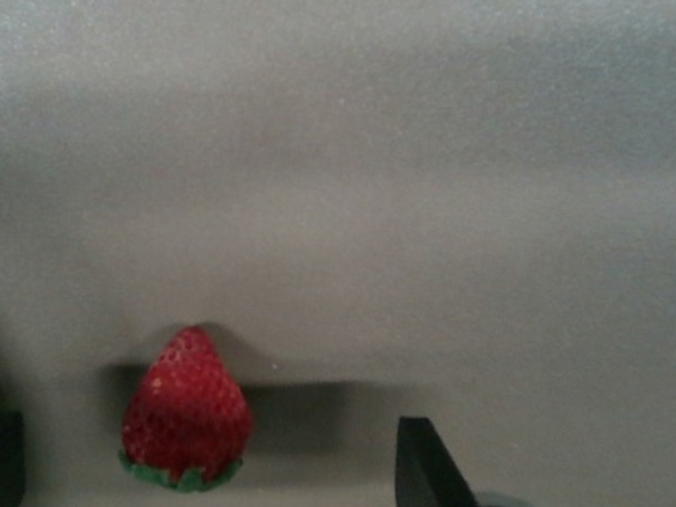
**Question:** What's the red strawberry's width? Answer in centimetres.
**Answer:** 2.9 cm

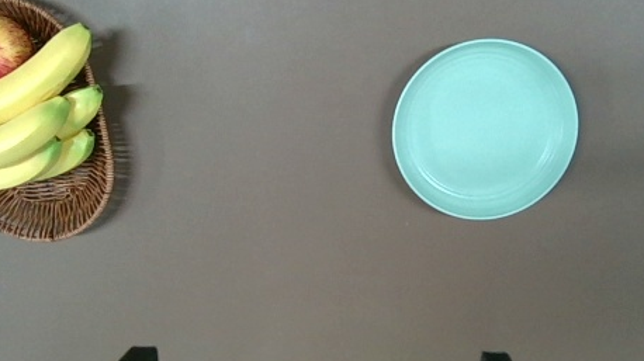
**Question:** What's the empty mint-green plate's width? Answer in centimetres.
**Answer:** 20.0 cm

